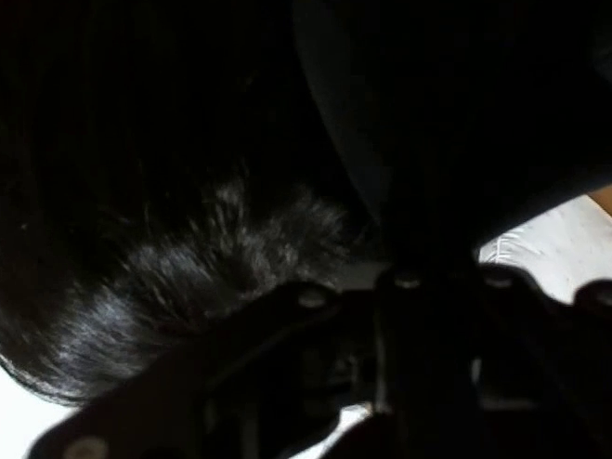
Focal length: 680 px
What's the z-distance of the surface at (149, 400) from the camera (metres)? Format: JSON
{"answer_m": 0.10}
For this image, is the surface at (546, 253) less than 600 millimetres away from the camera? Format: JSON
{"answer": false}
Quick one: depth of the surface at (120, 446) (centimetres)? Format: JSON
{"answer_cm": 9}
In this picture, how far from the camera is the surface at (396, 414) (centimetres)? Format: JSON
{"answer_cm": 9}
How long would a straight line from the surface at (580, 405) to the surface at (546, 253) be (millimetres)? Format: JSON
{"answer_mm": 1057}
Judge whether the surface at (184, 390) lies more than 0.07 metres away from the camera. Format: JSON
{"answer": true}
